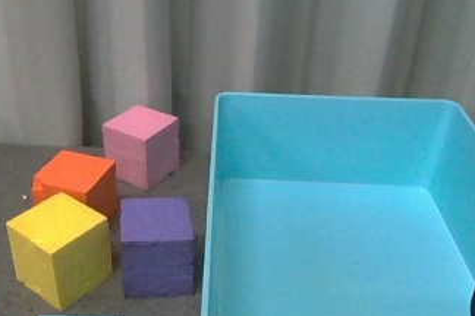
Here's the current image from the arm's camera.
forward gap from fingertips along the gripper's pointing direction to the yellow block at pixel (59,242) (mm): 282
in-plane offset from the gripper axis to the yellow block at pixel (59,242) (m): left: 0.097 / down: 0.216
